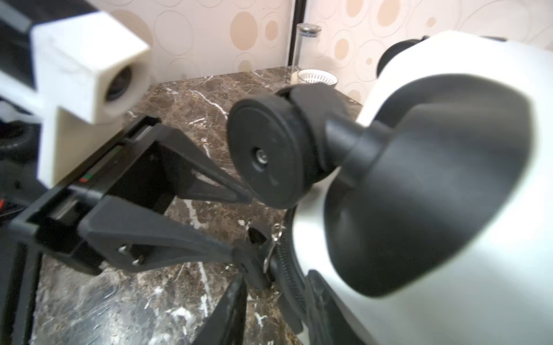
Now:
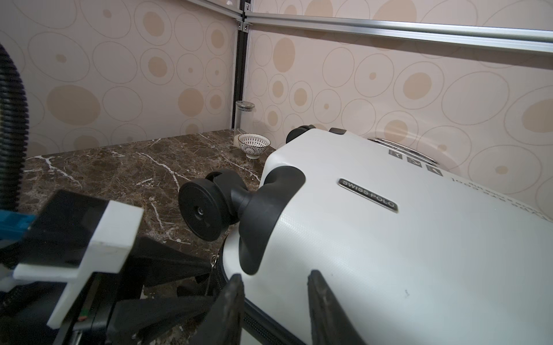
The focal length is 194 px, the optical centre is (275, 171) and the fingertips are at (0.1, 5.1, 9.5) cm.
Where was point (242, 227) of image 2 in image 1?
[360, 201]
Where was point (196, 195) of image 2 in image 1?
[256, 125]
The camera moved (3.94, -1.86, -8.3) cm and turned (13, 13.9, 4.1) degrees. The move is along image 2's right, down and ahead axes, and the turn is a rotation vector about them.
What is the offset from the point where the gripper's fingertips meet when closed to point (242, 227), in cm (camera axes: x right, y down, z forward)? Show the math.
Match in image 1: (360, 201)
Lens distortion: small
Without the rotation = (360, 201) rotated by (-13, -13.9, -4.1) degrees = (315, 240)
Shift in x = 315 - 242 = 73 px
Pixels from centre = 315 - 275 = 40 px
Depth = (focal length · move right - pixels from centre · move ahead) / shift = (194 · 3.94 - 40 · (-8.3)) / 73 = (764.36 - (-332)) / 73 = 1096.36 / 73 = 15.0 cm
Right of the camera ≈ -2.6 cm
Down from the camera ≈ 4.1 cm
Offset = (right, down, depth) - fingertips = (-2.6, 4.1, 15.0) - (0.1, 5.1, 9.5) = (-2.7, -1.0, 5.5) cm
Between the fingers? no
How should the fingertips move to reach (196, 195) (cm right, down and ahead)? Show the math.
Match in image 1: (256, 125)
Lens distortion: small, but non-square pixels can throw off triangulation
Depth ≈ 17.2 cm
Right of the camera = (x - centre x) · depth / focal length = (196 - 275) · 17.2 / 194 = -7.0 cm
Down from the camera = (y - centre y) · depth / focal length = (195 - 171) · 17.2 / 194 = 2.1 cm
Offset = (right, down, depth) - fingertips = (-7.0, 2.1, 17.2) - (0.1, 5.1, 9.5) = (-7.1, -3.0, 7.7) cm
Between the fingers? no
